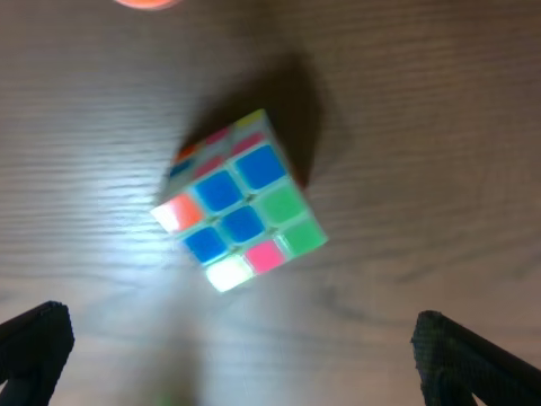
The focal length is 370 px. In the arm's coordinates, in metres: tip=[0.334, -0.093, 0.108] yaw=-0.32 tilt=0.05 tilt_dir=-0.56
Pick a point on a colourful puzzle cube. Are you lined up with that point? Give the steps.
Colourful puzzle cube: pixel (233, 209)
Where the gripper would land: (232, 217)
Offset right in the image ≈ 0.001 m
Offset up in the image ≈ 0.003 m
Image right, in the arm's axes = (cos(yaw), sin(yaw)) = (cos(-0.32), sin(-0.32)) = (0.949, -0.315)
Image up, in the arm's axes = (-sin(yaw), cos(yaw)) = (0.315, 0.949)
Move = offset right × image right + offset up × image up = 0.001 × (0.949, -0.315) + 0.003 × (0.315, 0.949) = (0.002, 0.003) m
New position = tip + move = (0.334, -0.093) + (0.002, 0.003) = (0.336, -0.090) m
Distance to move = √(0.002² + 0.003²) = 0.004 m
Lined up (within 0.02 m)? 0.004 < 0.02, so yes
